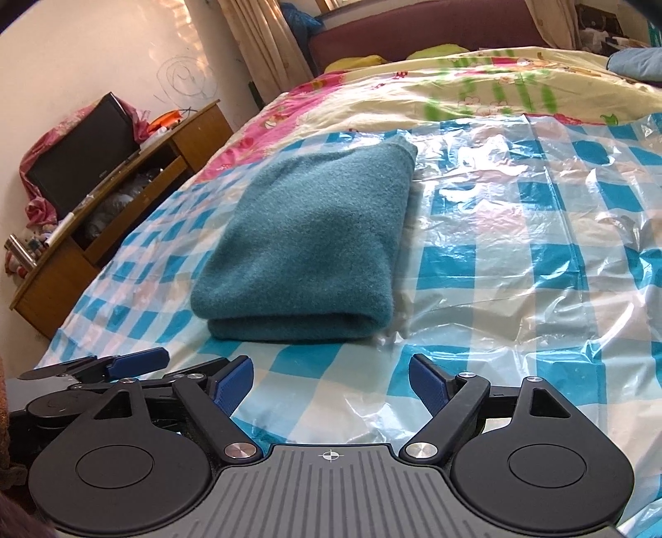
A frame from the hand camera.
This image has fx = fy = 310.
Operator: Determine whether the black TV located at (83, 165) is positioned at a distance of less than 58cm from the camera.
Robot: no
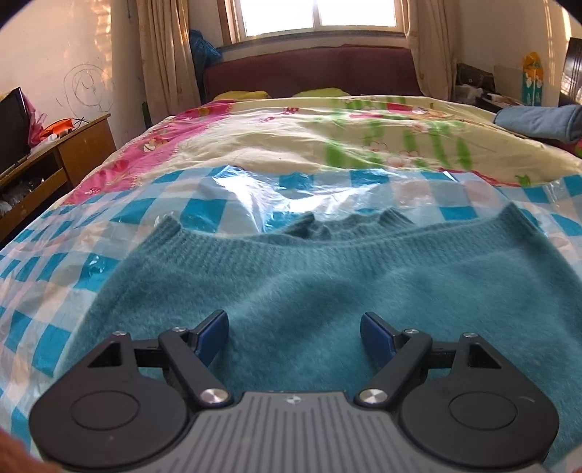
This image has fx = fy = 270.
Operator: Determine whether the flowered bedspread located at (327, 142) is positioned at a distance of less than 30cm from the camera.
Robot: no
